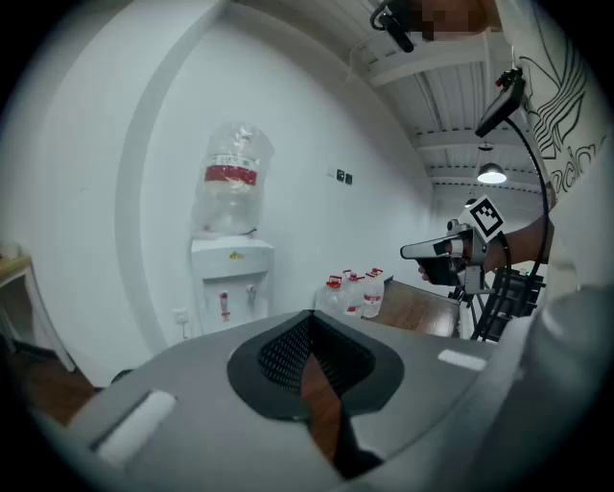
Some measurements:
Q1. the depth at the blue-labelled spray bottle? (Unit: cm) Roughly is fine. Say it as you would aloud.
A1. Not visible.

